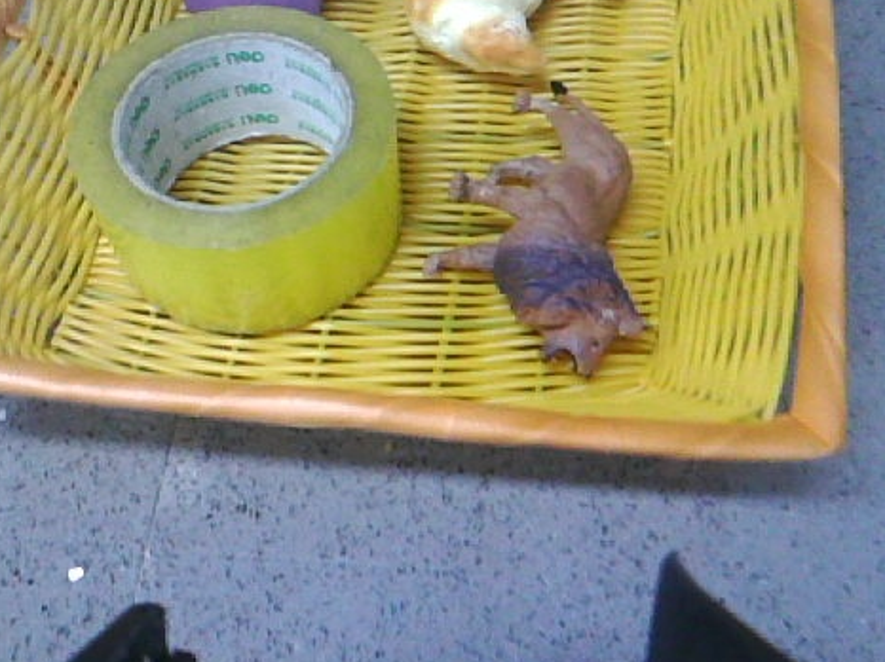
1. Edge to edge, how wide is the tape at (x=219, y=78)? (in cm) Roughly is fine. Format: JSON
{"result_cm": 11}
2. Depth-wise, which is further back, the tape at (x=219, y=78) or the brown toy animal at (x=551, y=264)? Format: JSON
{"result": "tape"}
3. If you stretched a string from the tape at (x=219, y=78) straight to the brown toy animal at (x=551, y=264), how long would it be? (in cm) Roughly is fine. Format: JSON
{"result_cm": 15}
